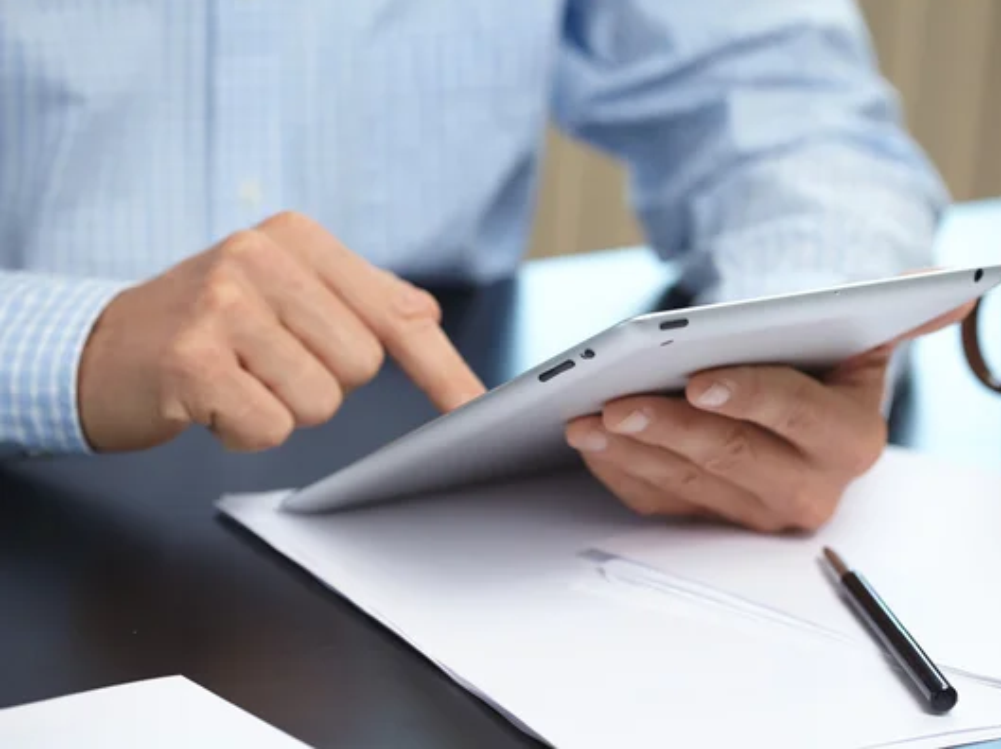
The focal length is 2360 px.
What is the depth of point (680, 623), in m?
0.830
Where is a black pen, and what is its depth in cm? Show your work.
Pixel: (894, 638)
Endpoints: (824, 549), (950, 708)
Apparent size = sqrt((950 - 824)^2 + (708 - 549)^2) = 203 px
True size ≈ 6.9 cm
Distance = focal length * true size / apparent size = 2360 * 6.9 / 203 = 80.2 cm
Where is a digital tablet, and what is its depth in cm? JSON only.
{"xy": [640, 365], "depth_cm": 81.5}
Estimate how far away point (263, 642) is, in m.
0.818
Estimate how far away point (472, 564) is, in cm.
86.8
